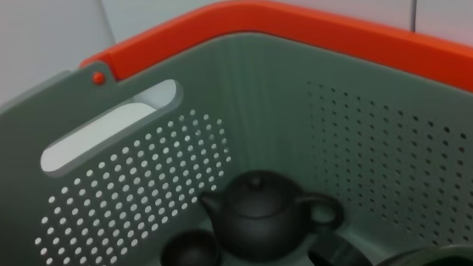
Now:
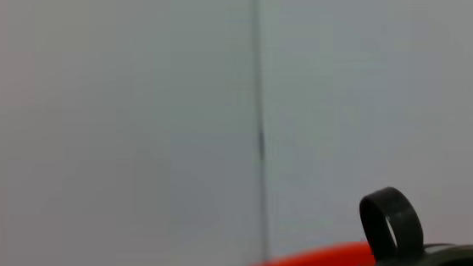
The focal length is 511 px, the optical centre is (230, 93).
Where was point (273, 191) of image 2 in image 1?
[111, 1]
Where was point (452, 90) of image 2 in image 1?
out of view
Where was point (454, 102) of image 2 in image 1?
out of view
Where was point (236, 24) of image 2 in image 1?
out of view
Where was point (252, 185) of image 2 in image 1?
[86, 2]
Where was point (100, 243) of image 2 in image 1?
out of view
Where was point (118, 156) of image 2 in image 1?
out of view
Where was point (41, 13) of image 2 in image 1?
out of view
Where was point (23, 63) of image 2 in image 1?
out of view
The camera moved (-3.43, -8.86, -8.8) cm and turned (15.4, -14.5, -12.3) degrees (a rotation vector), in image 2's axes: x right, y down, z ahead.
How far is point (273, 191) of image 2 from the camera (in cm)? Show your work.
Same point in image 1: (111, 1)
Lens distortion: small
Corrected for the turn = (111, 1) rotated by (-15.4, 14.5, 12.3) degrees = (250, 131)
Parallax in y = 131 − 191 = -60 px
Pixels from centre = 131 − 93 = 38 px
Depth = (focal length × move down − pixels from centre × move ahead) / parallax = (511 × (-8.86) − 38 × (-8.8)) / (-60) = (-4527.46 − (-334.4)) / (-60) = -4193.06 / (-60) = 69.9 cm
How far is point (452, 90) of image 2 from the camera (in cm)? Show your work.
Same point in image 1: out of view, so can't triangulate
Estimated depth ≈ 42.0 cm
